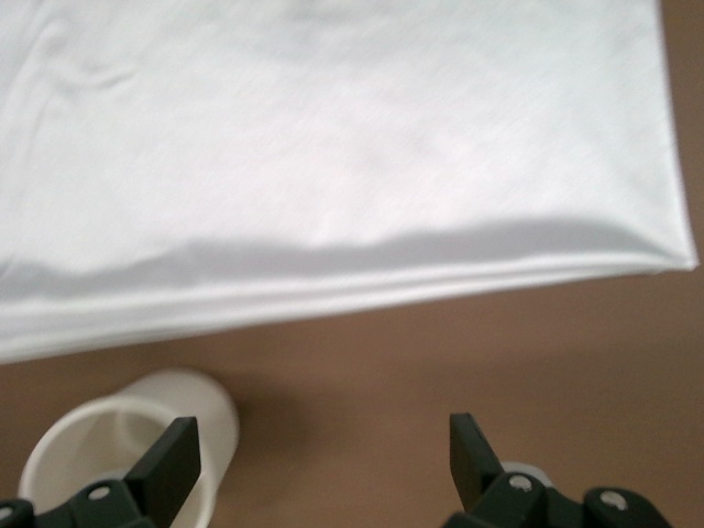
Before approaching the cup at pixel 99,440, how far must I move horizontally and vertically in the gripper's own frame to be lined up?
152 mm to the left / 65 mm down.
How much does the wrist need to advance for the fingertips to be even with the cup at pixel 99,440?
Around 102 mm.
